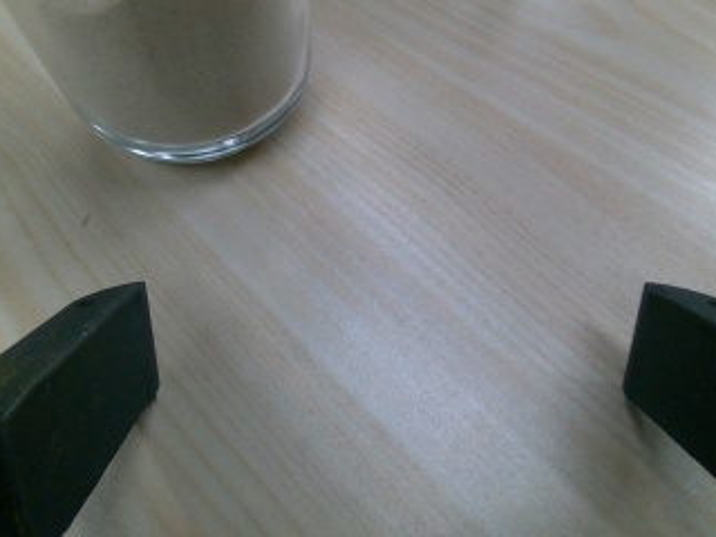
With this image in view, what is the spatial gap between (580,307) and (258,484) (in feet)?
0.192

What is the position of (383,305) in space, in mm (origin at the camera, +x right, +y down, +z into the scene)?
(4, 6, 82)

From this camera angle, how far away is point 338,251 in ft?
0.281

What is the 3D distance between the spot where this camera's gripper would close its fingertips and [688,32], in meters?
0.094

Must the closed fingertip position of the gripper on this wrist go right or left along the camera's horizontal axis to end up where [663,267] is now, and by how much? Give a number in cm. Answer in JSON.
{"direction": "right", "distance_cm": 4.7}

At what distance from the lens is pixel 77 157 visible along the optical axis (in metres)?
0.093

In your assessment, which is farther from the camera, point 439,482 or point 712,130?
point 712,130

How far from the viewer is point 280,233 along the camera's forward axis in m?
0.087

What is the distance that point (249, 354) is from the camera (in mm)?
77

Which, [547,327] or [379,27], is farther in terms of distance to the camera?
[379,27]

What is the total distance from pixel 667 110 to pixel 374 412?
8.8 centimetres

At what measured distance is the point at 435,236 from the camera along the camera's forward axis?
8.8 cm

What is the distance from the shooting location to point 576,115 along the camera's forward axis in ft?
0.333

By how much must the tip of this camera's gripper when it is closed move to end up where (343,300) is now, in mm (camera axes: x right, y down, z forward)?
(-8, -1, -31)

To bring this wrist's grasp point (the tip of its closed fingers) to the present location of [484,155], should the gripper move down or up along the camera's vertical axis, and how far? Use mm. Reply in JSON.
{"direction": "up", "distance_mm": 29}

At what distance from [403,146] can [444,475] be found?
60mm

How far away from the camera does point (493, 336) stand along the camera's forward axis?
80mm

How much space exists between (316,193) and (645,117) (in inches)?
2.78

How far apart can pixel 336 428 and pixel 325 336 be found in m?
0.014

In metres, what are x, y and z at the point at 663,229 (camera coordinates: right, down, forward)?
(0.056, -0.007, 0.089)

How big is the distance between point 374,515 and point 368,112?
7.4 cm

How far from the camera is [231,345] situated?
0.254ft

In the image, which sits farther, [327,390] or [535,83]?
[535,83]

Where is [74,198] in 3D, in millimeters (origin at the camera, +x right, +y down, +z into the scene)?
(-52, -13, 88)

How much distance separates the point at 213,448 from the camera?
0.071 meters
